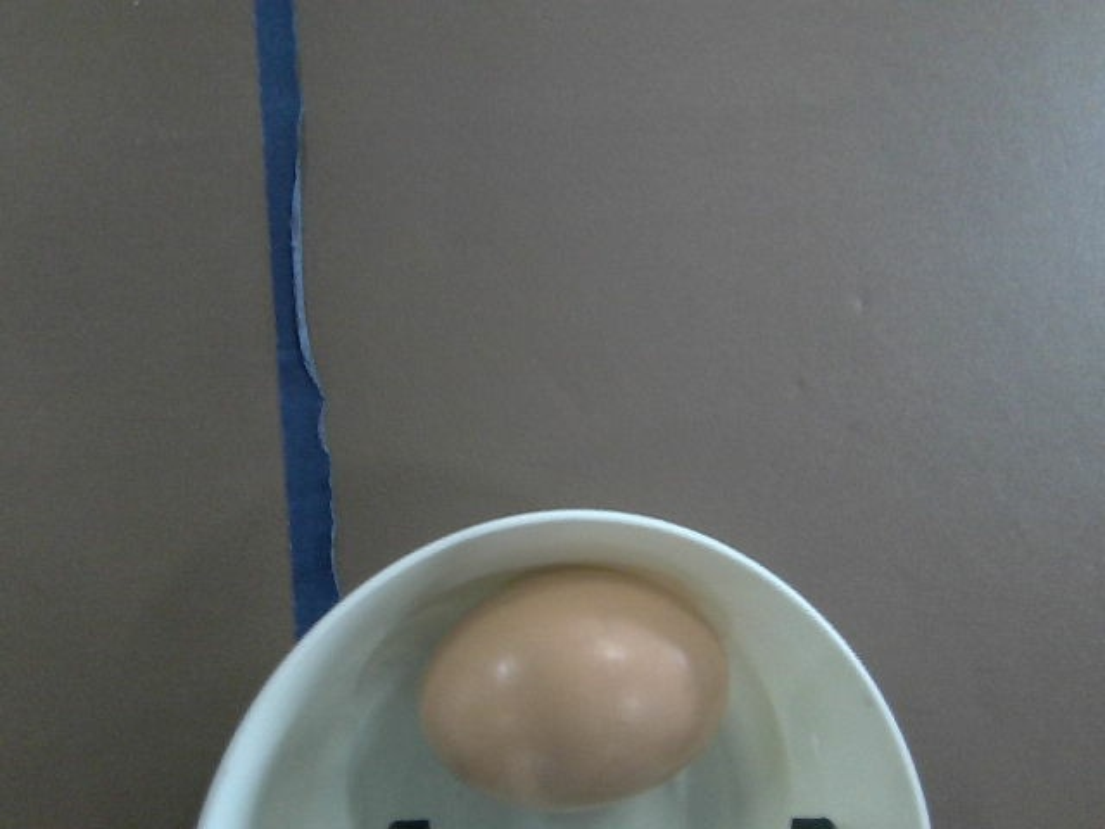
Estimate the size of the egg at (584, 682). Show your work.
True size ≈ 5.6 cm
Edge pixels: (469, 782), (682, 599)
Apparent size = √((682 - 469)² + (782 - 599)²) = 281 px
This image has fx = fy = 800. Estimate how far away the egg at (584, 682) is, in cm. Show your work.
Depth = focal length × true size / apparent size = 800 × 5.6 / 281 = 15.9 cm
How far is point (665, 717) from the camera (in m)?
0.156
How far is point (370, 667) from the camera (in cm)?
16.9
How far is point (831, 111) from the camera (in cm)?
22.5
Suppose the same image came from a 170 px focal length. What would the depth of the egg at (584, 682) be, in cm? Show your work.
Depth = focal length × true size / apparent size = 170 × 5.6 / 281 = 3.4 cm
